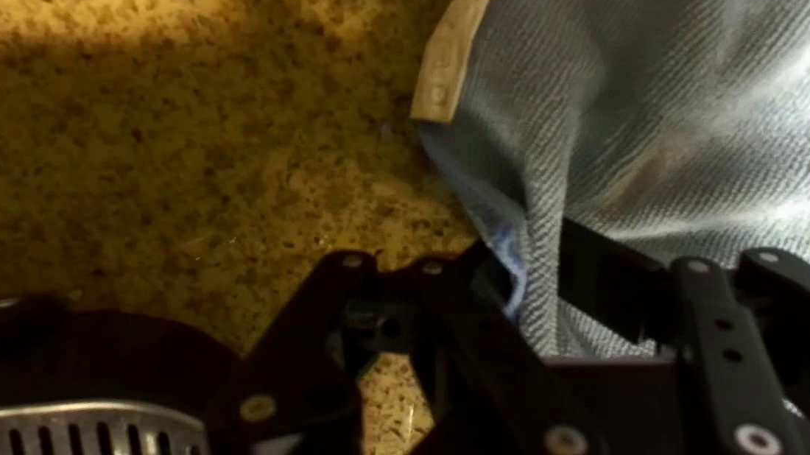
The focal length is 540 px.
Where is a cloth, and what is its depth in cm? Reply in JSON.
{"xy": [678, 117], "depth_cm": 15.9}
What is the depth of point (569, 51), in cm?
15.6
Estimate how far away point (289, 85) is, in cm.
16.2
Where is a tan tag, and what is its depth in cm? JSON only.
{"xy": [442, 71], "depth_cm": 15.7}
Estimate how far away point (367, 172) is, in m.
0.164
